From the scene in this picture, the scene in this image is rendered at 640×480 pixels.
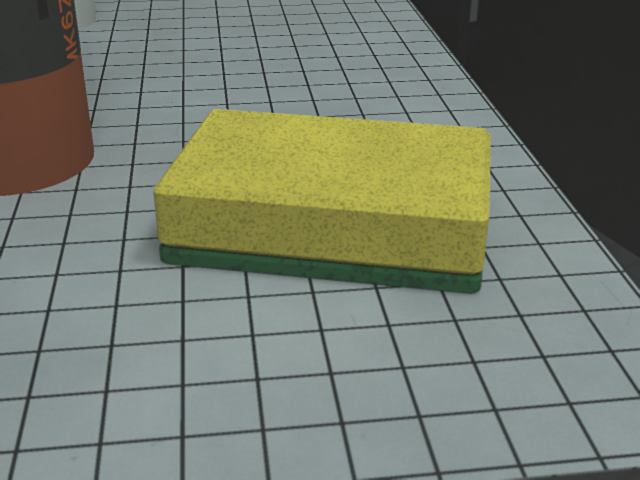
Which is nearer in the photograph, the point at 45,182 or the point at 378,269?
the point at 378,269

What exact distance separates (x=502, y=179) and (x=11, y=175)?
0.563ft

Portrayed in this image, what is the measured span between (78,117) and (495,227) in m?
0.150

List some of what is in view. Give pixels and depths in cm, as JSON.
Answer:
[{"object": "sponge", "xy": [329, 200], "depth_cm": 25.0}]

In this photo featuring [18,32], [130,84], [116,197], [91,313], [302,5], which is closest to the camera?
[91,313]

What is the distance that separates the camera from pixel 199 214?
258mm

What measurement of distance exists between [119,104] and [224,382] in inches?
7.65

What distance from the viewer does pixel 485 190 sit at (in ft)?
0.842

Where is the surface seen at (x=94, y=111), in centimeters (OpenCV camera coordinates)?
(-9.4, -5.4, 37.4)

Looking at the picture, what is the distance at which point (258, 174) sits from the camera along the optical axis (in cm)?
26.3

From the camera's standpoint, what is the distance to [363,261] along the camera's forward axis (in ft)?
0.841

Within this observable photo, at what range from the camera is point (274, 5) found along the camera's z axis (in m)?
0.513

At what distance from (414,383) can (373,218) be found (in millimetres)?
50

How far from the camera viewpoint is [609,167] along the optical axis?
2220mm

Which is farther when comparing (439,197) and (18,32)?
(18,32)

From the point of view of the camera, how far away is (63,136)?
0.311 meters

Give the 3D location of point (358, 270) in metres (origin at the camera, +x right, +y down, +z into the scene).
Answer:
(0.011, 0.009, 0.258)

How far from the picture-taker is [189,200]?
0.256 m
